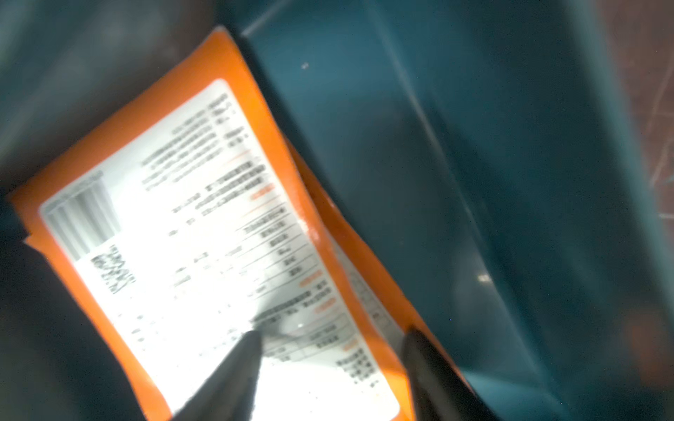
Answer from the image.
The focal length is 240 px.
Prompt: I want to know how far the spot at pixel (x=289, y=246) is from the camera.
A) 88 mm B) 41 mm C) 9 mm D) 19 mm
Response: A

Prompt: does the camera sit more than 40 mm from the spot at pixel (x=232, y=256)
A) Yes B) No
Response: A

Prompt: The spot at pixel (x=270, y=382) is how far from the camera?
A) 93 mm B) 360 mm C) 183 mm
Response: A

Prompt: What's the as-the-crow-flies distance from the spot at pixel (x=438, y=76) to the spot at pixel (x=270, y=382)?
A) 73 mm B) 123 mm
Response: B

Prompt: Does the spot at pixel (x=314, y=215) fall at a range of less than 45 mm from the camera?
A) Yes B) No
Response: B

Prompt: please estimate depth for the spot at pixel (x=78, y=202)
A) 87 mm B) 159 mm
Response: A

